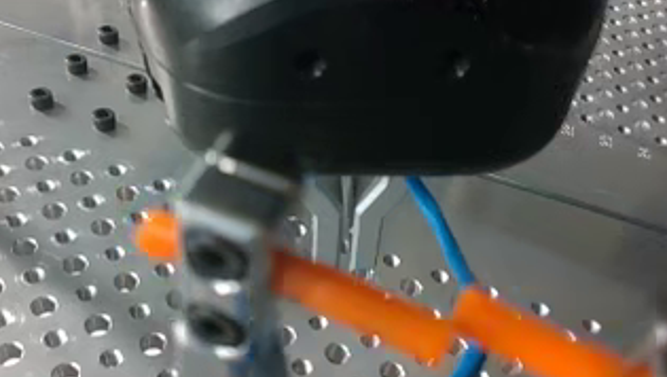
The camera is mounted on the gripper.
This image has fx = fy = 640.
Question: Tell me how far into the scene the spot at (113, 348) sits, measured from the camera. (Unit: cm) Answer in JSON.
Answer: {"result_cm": 20.8}

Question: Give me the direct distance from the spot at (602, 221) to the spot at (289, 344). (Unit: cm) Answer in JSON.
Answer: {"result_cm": 16.0}

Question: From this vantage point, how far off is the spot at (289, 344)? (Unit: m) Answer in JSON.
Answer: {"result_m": 0.226}

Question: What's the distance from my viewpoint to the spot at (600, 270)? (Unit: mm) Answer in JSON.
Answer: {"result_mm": 276}

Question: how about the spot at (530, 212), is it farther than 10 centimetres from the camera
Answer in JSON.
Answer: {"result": true}

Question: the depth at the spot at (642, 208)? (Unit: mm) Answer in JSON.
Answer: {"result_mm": 309}

